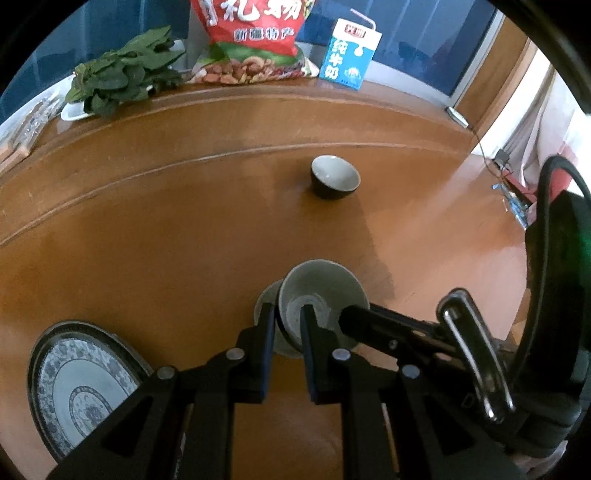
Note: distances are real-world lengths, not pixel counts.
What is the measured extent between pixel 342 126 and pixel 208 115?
19.6 centimetres

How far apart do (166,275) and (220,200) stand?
0.099 m

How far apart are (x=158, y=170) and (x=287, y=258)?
0.634ft

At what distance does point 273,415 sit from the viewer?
14.7 centimetres

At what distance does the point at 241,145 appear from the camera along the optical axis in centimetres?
26.4

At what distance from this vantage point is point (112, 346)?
122mm

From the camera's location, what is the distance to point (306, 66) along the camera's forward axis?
22.1 centimetres

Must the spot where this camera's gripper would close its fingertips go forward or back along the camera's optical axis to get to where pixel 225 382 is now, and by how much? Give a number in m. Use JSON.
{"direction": "back", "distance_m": 0.068}

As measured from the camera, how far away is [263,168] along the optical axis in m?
0.269

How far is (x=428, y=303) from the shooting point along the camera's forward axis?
224mm

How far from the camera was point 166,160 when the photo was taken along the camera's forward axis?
0.230 meters

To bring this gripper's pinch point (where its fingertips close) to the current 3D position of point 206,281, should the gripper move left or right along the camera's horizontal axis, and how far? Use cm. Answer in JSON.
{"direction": "left", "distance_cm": 7.0}

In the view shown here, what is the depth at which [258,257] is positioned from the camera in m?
0.210

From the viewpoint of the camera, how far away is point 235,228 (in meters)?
0.221

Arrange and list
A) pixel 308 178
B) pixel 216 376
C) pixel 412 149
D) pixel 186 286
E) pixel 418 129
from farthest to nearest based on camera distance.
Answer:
pixel 412 149 > pixel 418 129 > pixel 308 178 > pixel 186 286 > pixel 216 376

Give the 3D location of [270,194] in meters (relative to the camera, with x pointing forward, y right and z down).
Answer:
(0.250, -0.017, -0.065)

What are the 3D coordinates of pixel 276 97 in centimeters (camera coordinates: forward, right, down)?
(21.8, -1.1, -17.9)

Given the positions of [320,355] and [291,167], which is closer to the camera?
[320,355]

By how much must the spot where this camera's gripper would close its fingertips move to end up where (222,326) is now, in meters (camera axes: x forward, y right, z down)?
(0.044, -0.052, 0.027)

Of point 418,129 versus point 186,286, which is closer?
point 186,286

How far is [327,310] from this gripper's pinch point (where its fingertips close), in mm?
28

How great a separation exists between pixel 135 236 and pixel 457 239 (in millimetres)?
447

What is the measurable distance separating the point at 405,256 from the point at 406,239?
0.027 m

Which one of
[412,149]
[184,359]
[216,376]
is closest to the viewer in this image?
[216,376]

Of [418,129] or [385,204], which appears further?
[418,129]

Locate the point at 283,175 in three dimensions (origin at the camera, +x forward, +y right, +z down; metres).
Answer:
(0.269, -0.003, -0.094)

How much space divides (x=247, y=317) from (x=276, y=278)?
0.045 m
